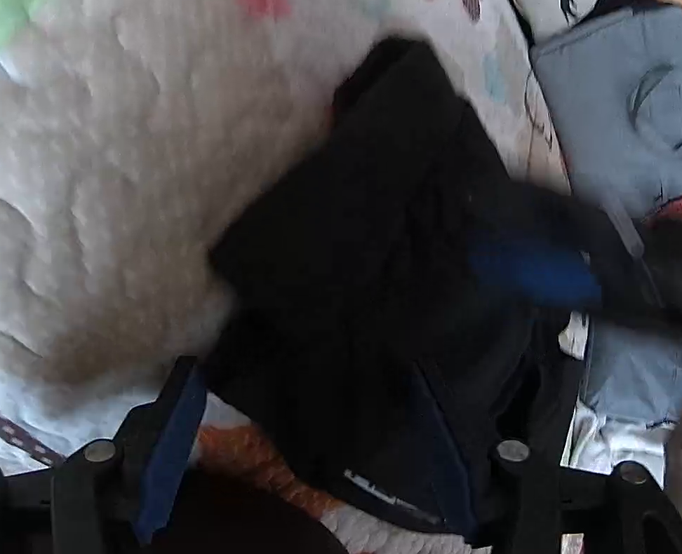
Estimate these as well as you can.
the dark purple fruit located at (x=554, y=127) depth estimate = not found
